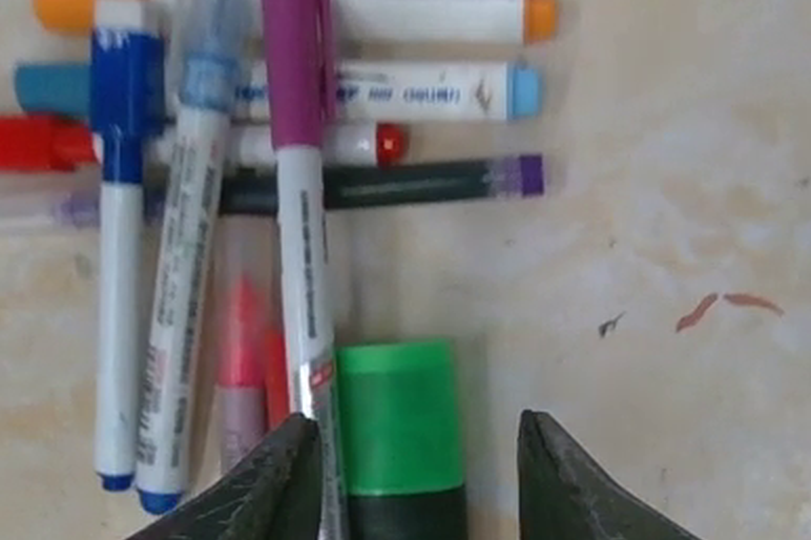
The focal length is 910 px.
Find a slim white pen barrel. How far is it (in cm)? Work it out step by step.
Position in the image: (120, 196)
Edge pixels: (116, 478), (122, 186)
Span in the image = √((122 - 116)² + (478 - 186)²) = 292 px
True span ≈ 6.6 cm
Depth = focal length · true span / span in the image = 910 · 6.6 / 292 = 20.6 cm
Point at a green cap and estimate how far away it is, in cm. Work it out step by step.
Position in the image: (398, 383)
Edge pixels: (392, 342), (406, 493)
Span in the image = √((406 - 392)² + (493 - 342)²) = 152 px
True span ≈ 3.2 cm
Depth = focal length · true span / span in the image = 910 · 3.2 / 152 = 19.2 cm
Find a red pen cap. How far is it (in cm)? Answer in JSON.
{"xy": [3, 141], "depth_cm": 21.1}
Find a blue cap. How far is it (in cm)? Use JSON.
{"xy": [522, 78], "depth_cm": 19.7}
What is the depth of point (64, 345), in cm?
22.0
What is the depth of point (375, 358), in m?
0.194
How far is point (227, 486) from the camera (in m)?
0.108
